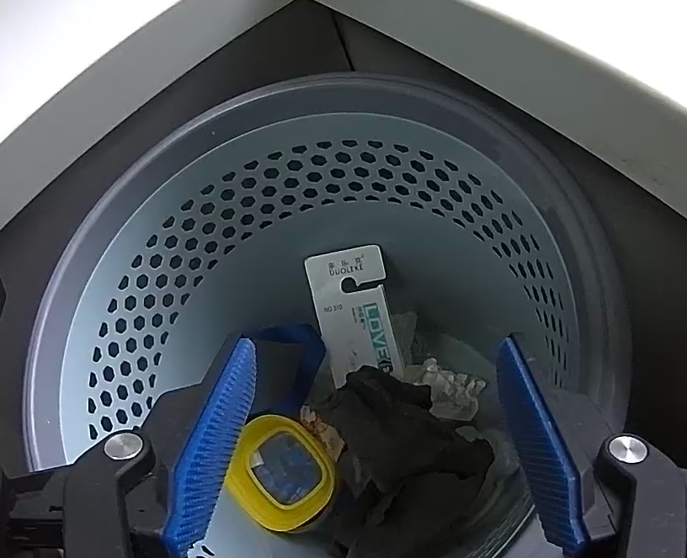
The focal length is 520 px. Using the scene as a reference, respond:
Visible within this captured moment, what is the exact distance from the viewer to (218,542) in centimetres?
25.5

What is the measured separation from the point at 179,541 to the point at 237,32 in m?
0.238

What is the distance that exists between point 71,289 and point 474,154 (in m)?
0.211

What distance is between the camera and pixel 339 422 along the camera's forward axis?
301mm

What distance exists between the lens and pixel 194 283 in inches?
12.52

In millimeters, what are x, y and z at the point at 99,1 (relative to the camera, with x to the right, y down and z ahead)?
(-149, -160, 252)

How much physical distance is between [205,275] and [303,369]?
9.7cm

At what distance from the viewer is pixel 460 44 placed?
16.3 cm

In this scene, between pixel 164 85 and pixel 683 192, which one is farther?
pixel 164 85

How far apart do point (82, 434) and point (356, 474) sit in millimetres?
163

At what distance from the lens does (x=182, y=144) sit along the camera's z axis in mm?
258

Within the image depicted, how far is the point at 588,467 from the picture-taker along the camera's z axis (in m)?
0.074

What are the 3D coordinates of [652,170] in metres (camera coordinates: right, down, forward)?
(0.086, -0.029, 0.124)

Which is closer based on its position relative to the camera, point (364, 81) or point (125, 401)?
point (364, 81)

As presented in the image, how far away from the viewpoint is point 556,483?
0.247 ft

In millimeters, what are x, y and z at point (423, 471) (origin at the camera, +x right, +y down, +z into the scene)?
(47, 118, 298)

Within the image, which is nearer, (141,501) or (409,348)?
(141,501)

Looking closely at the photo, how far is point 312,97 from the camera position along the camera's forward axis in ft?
0.800

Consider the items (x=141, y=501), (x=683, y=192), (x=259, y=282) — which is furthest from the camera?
(x=259, y=282)

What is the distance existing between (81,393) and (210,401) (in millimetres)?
185

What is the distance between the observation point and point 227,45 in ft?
0.799

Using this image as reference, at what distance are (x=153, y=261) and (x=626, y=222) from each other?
24.5 centimetres

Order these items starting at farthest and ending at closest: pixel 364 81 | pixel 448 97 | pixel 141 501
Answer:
pixel 364 81, pixel 448 97, pixel 141 501
